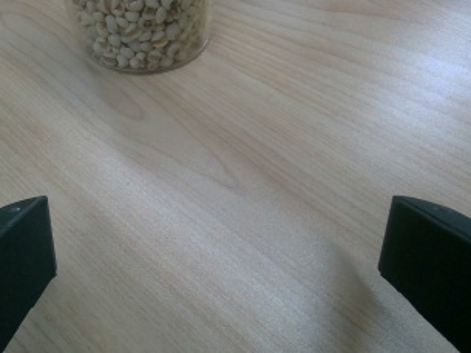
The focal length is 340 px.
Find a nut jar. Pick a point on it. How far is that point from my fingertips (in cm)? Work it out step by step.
Where the fingertips would meet: at (214, 210), depth ≈ 11.2 cm
Nut jar: at (139, 30), depth ≈ 14.8 cm
Ahead = object depth − fingertip depth = 14.8 − 11.2 = 3.6 cm
Right of the fingertips ≈ -3.0 cm
Down from the fingertips ≈ -7.8 cm
Straight-line distance = √(ahead² + right² + down²) = √(3.6² + (-3.0)² + (-7.8)²) = 9.1 cm
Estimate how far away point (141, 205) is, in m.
0.131
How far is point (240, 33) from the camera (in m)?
0.185
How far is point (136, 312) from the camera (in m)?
0.110
